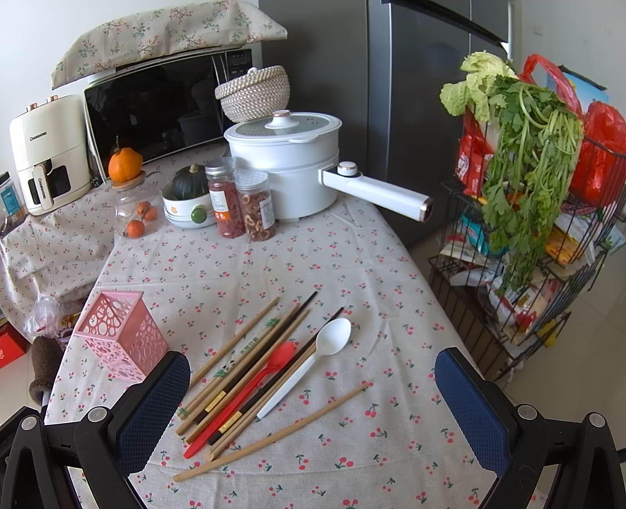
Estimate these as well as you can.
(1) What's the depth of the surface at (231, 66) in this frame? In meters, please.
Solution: ~0.606 meters.
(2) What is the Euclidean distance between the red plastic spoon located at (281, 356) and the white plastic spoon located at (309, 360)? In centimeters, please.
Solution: ~3.7 centimeters.
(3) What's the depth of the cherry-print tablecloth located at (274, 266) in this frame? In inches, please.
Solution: ~19.0 inches.
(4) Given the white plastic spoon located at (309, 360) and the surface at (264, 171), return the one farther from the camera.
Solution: The surface at (264, 171).
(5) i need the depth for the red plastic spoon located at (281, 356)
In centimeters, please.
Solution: ~33.9 centimeters.
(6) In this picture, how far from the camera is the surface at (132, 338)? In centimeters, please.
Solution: ~27.4 centimeters.
